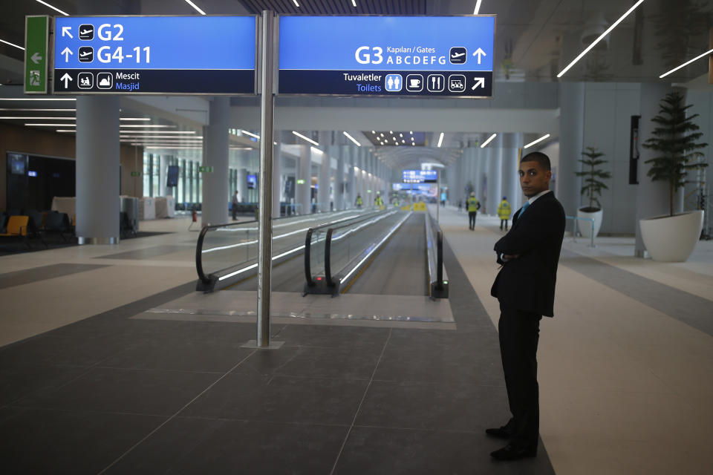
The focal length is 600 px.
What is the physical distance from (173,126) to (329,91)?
20.7m

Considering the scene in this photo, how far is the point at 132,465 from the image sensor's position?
326 cm

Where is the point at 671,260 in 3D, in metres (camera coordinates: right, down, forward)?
(7.61, 0.57, 14.52)

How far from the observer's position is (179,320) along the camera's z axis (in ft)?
23.3

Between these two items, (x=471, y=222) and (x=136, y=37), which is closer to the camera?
(x=136, y=37)

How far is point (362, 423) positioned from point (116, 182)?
15.1 metres

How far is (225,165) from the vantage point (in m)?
24.3

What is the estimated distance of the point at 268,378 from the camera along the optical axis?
490 cm

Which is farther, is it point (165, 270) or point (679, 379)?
point (165, 270)

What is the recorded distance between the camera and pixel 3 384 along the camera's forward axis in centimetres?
459

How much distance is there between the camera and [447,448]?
356 cm

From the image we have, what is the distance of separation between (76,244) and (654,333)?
15.3m

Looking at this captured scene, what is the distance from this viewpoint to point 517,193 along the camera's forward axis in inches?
1710

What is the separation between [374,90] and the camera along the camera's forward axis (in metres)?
6.28

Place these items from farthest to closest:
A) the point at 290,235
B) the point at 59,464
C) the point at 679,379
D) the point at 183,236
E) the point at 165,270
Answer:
1. the point at 183,236
2. the point at 290,235
3. the point at 165,270
4. the point at 679,379
5. the point at 59,464

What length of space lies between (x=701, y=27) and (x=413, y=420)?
8.81m

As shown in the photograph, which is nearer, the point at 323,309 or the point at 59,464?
the point at 59,464

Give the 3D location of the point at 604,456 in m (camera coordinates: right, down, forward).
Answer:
(1.44, 1.27, 3.49)

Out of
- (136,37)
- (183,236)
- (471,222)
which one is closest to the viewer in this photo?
(136,37)

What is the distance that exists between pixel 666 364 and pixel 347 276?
6.19 metres

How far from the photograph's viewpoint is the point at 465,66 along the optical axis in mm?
6500

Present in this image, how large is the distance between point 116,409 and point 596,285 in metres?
8.73

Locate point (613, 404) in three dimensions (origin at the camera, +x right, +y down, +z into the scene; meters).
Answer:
(1.88, 1.23, 4.40)
